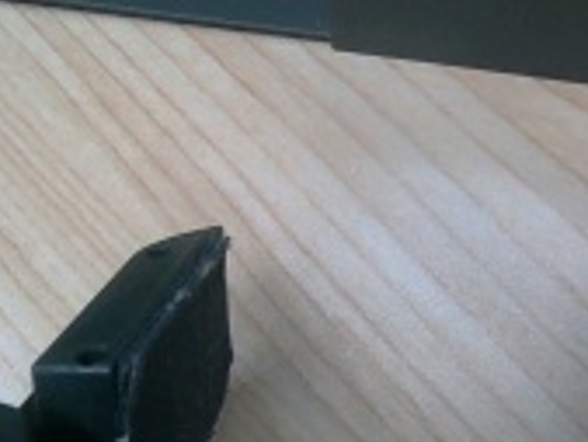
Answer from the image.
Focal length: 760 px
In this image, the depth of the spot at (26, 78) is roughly 5.8 inches.
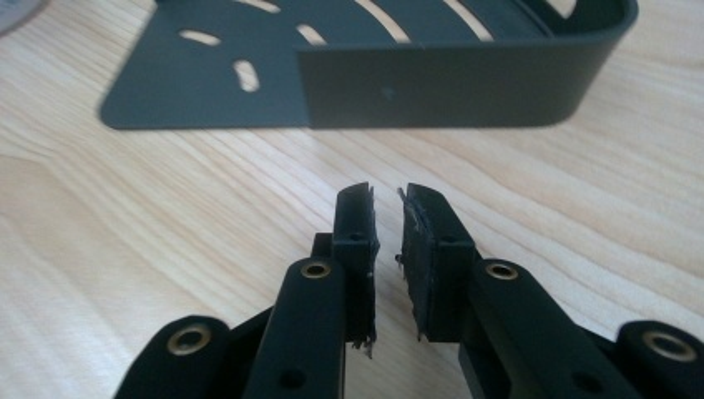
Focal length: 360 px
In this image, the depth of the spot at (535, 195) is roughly 5.3 inches.
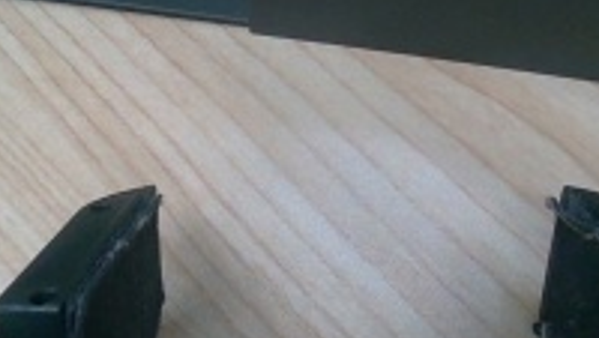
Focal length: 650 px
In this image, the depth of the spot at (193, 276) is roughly 4.4 inches.
